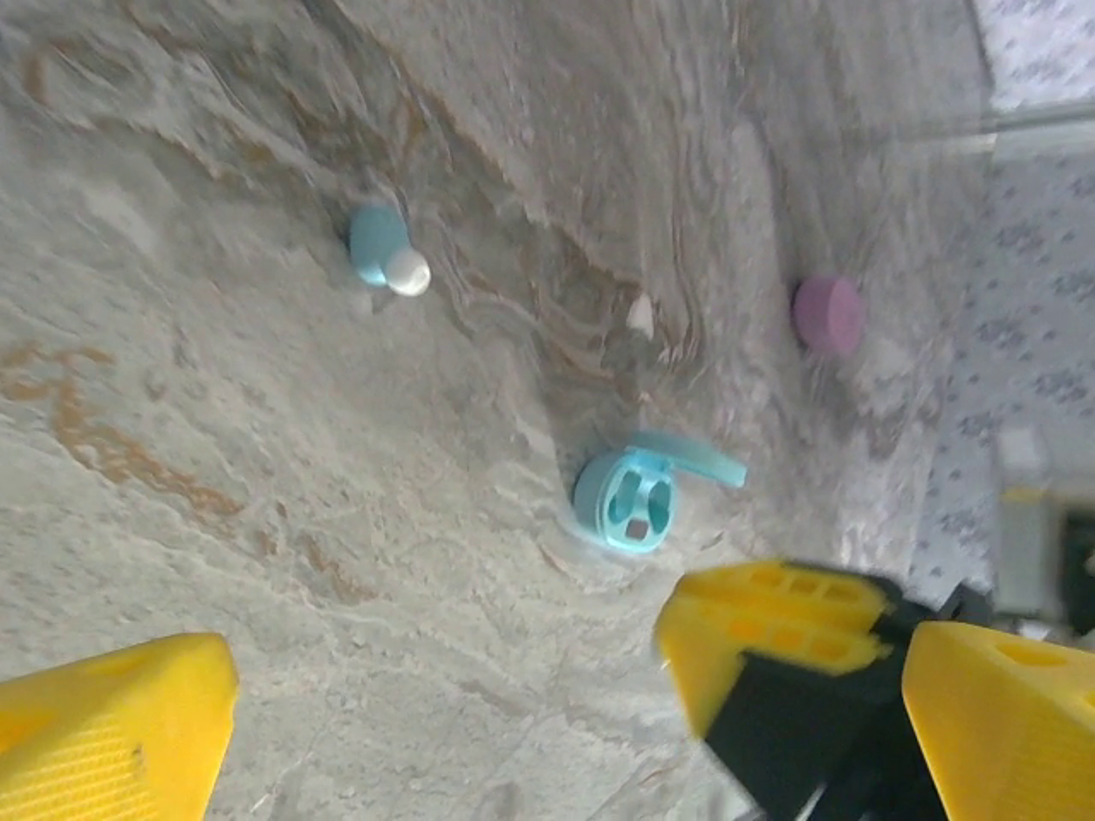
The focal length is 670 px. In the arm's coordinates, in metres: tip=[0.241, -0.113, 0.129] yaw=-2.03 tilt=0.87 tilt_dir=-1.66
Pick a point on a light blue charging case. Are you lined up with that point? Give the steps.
Light blue charging case: at (625, 491)
Where the gripper would land if it went straight down: (221, 497)
Error right in the image ≈ 0.154 m
Error up in the image ≈ -0.029 m
Image right, in the arm's axes = (cos(yaw), sin(yaw)) = (cos(-2.03), sin(-2.03)) = (-0.443, -0.896)
Image up, in the arm's axes = (-sin(yaw), cos(yaw)) = (0.896, -0.443)
Move = error right · image right + error up · image up = 0.154 · (-0.443, -0.896) + (-0.029) · (0.896, -0.443) = (-0.094, -0.125) m
Goal = tip + move = (0.241, -0.113) + (-0.094, -0.125) = (0.147, -0.238) m
Distance to move = √((-0.094)² + (-0.125)²) = 0.156 m
Lined up (within 0.02 m)? 0.156 ≥ 0.02, so no
